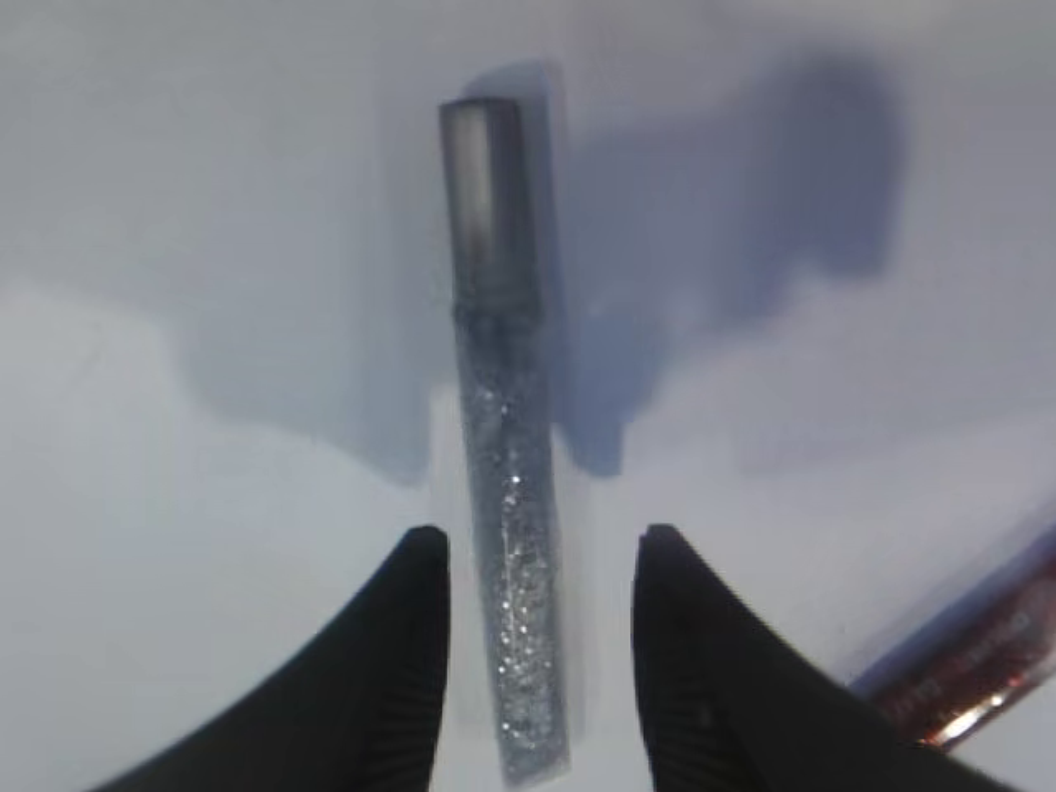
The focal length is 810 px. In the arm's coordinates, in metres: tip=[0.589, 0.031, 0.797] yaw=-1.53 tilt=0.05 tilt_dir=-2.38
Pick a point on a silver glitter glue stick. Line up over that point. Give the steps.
Silver glitter glue stick: pixel (504, 497)
Going straight down, the gripper lands at: (539, 505)
Offset right in the picture ≈ -0.006 m
Offset up in the picture ≈ 0.002 m
Picture right, in the arm's axes = (cos(yaw), sin(yaw)) = (cos(-1.53), sin(-1.53)) = (0.041, -0.999)
Picture up, in the arm's axes = (-sin(yaw), cos(yaw)) = (0.999, 0.041)
Move = offset right · picture right + offset up · picture up = -0.006 · (0.041, -0.999) + 0.002 · (0.999, 0.041) = (0.002, 0.006) m
Goal = tip + move = (0.589, 0.031) + (0.002, 0.006) = (0.591, 0.037) m
Distance to move = √(0.002² + 0.006²) = 0.006 m
Lined up to begin with (within 0.02 m)? 0.006 < 0.02, so yes
